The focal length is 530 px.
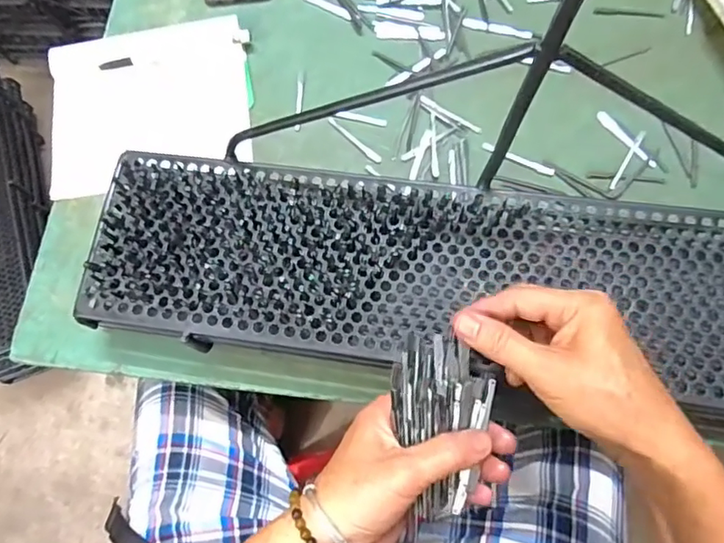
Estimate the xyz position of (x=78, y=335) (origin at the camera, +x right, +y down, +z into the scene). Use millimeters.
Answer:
(-249, 56, 456)

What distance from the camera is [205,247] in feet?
1.330

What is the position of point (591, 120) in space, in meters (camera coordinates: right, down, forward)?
(0.216, -0.144, 0.505)

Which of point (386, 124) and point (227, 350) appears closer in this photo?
point (227, 350)

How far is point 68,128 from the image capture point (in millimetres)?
511

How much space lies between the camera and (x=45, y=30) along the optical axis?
1167mm

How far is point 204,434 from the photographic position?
50.4 cm

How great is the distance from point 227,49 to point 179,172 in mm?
180

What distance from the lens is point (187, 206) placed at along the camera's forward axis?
414 millimetres

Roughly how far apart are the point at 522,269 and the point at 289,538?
240 mm

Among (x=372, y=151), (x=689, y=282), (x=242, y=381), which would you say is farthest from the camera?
(x=372, y=151)

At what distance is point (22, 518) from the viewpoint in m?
1.008

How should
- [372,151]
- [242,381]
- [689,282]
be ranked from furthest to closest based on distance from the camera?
[372,151] → [242,381] → [689,282]

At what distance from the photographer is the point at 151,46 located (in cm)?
52.6

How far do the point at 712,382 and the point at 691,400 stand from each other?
20 mm

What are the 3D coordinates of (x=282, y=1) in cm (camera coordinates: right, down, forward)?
(-8.6, -29.1, 55.3)

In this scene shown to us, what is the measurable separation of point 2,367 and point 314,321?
0.848 meters

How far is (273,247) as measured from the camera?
15.90 inches

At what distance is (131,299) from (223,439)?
7.31 inches

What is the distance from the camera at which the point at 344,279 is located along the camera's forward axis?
15.62 inches

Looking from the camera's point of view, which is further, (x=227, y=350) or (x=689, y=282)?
(x=227, y=350)

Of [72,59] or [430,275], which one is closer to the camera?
[430,275]

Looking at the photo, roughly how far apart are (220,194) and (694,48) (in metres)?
0.478
